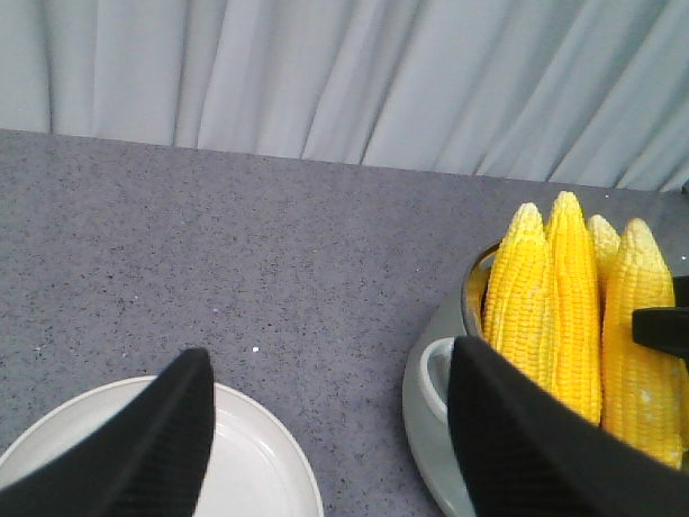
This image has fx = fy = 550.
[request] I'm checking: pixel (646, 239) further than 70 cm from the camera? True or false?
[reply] False.
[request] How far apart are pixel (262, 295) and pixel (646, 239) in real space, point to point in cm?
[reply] Roughly 31.2 cm.
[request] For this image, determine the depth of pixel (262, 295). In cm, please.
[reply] Roughly 51.6 cm.
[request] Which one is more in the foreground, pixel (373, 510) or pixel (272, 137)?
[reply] Pixel (373, 510).
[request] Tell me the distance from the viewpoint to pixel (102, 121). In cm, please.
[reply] Roughly 61.1 cm.
